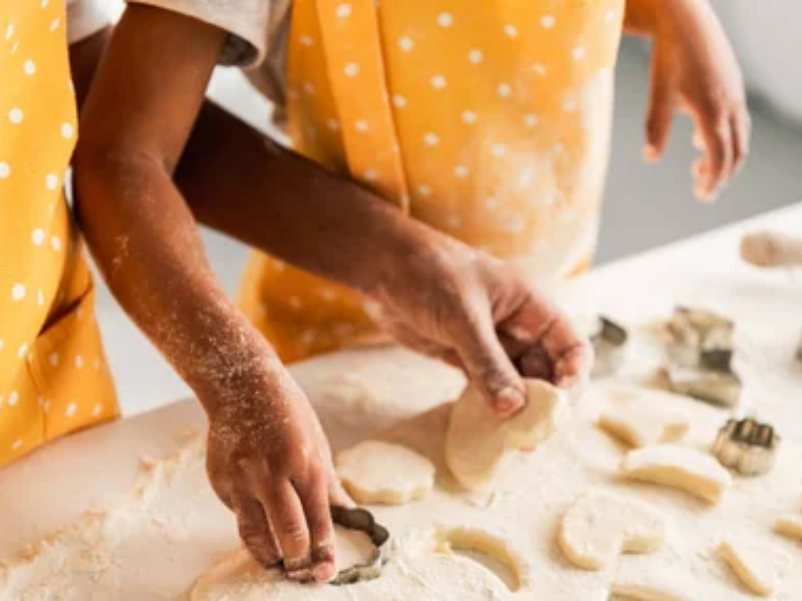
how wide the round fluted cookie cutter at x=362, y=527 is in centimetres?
5.1
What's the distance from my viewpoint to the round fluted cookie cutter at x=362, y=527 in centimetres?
97.3
